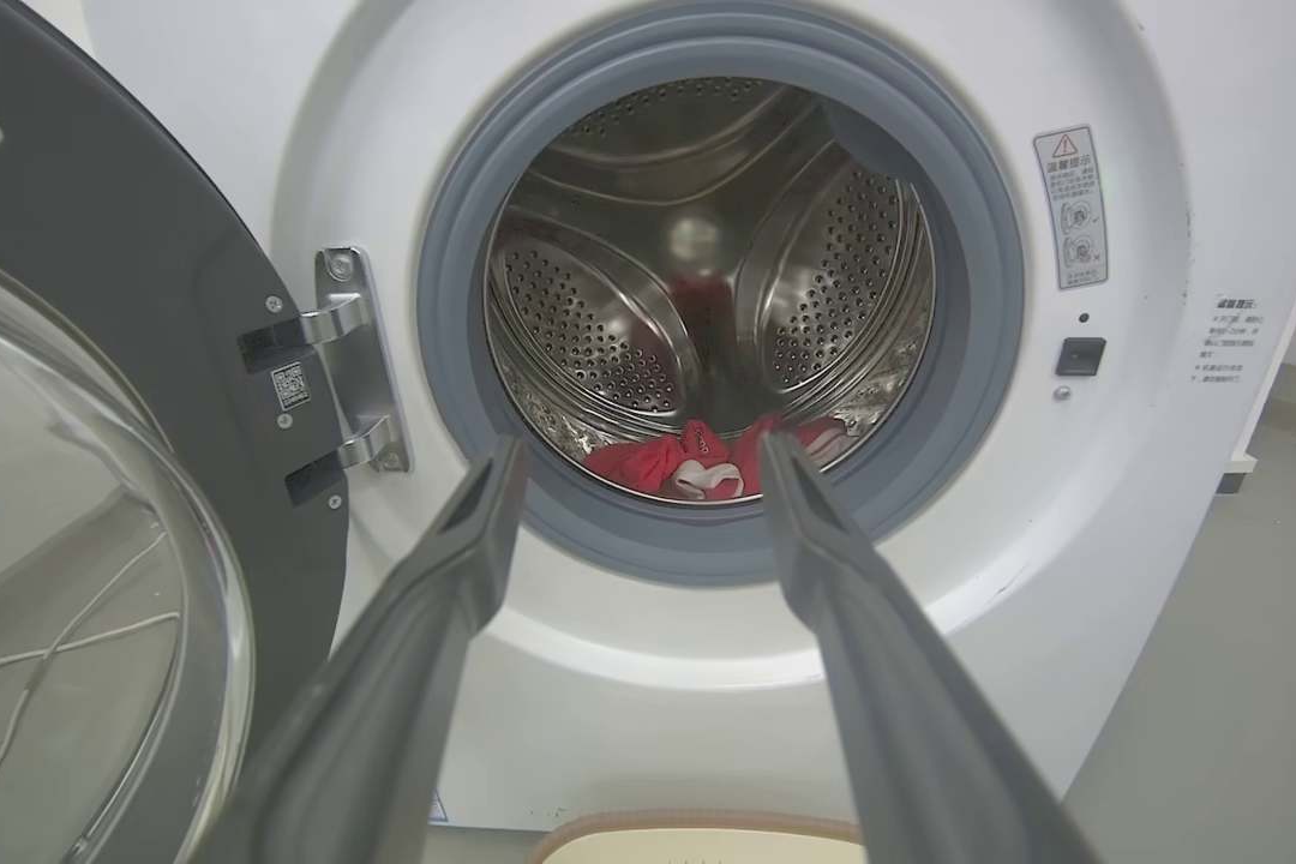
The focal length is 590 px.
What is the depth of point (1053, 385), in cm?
33.7
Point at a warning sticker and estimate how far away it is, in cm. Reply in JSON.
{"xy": [1066, 148], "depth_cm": 28.1}
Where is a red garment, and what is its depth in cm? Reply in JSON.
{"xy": [639, 466], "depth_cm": 53.4}
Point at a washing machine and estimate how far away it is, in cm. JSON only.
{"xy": [399, 232], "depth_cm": 31.9}
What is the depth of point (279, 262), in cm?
31.2
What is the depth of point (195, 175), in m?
0.24
